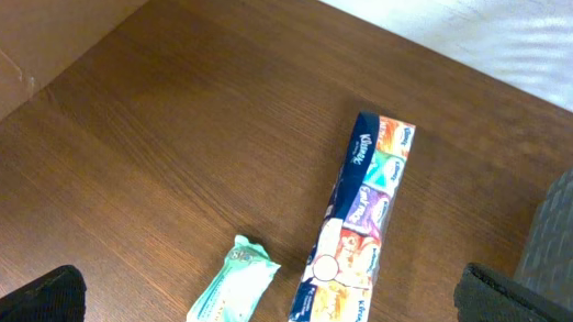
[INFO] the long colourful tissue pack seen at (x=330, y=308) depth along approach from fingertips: 179 millimeters
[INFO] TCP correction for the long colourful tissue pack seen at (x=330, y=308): right: 46 millimeters and down: 213 millimeters
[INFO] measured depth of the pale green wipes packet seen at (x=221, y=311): 372 millimeters
